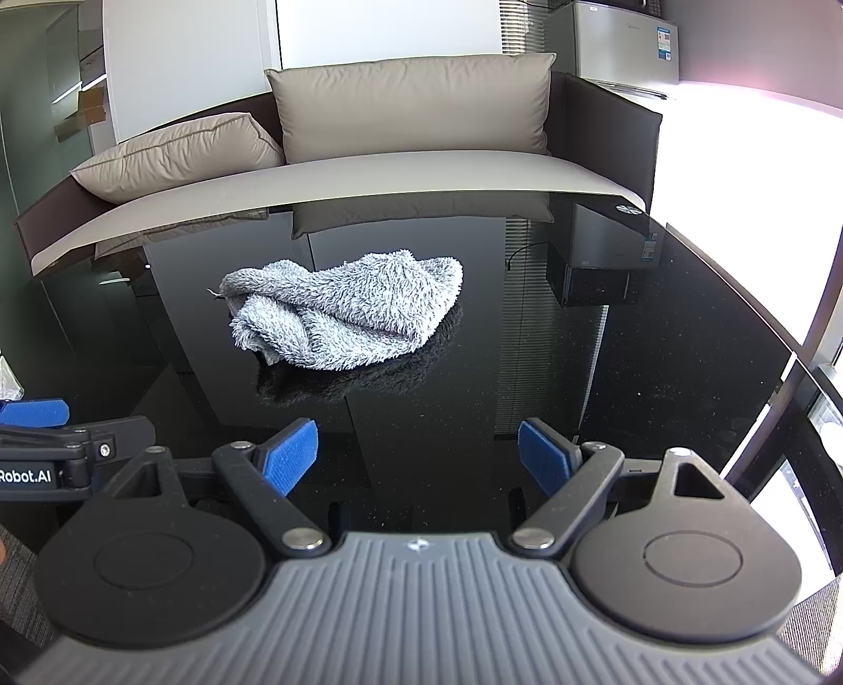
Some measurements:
how big is the grey terry towel located at (x=370, y=310) lengthwise
Roughly is fine. Spell it out.
Fifteen centimetres.
Please tell me whether the blue-and-white label located at (x=663, y=48) or the grey terry towel located at (x=370, y=310) is farther from the camera.
The blue-and-white label.
Could you work out the distance between the blue-and-white label located at (x=663, y=48) and the grey terry towel located at (x=370, y=310)? Roughly is fine. Spell it out.
One hundred sixty-six centimetres.
